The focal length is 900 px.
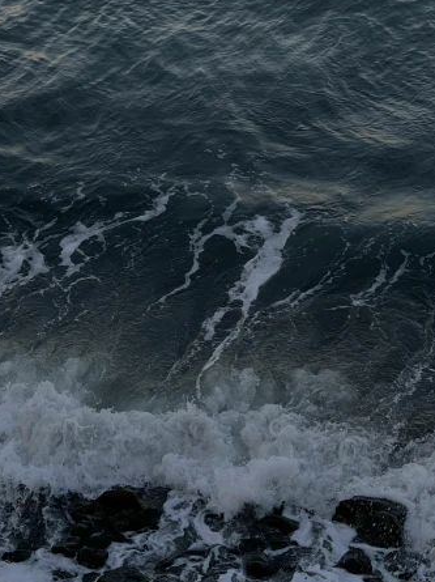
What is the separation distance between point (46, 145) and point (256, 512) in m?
12.4

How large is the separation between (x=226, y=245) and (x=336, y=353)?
3.87m

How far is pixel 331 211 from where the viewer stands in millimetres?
19266

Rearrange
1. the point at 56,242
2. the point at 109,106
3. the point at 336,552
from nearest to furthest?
the point at 336,552, the point at 56,242, the point at 109,106

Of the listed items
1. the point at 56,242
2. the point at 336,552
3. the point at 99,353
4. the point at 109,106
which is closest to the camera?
the point at 336,552

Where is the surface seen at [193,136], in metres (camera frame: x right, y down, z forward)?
(-0.57, -3.70, 22.00)

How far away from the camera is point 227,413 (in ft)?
46.6

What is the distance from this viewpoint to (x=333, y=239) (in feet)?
60.5

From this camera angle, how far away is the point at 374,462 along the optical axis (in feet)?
43.8

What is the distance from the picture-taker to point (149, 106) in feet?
76.1

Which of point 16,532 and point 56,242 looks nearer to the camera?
point 16,532

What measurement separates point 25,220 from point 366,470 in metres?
9.62

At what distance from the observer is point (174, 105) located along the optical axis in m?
23.2

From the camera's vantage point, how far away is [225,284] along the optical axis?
1738 centimetres

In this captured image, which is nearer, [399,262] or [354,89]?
[399,262]

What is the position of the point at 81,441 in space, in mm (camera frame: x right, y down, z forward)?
(-2057, 2276, 13512)

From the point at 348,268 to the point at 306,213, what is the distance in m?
1.98

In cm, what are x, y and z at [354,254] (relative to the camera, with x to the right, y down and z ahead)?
(270, -71, 1807)

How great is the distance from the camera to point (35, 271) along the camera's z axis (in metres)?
17.7

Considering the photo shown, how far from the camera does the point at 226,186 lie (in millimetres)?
20218

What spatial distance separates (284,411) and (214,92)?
38.4 ft

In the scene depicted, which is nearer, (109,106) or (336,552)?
(336,552)

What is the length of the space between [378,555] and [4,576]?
16.0 ft
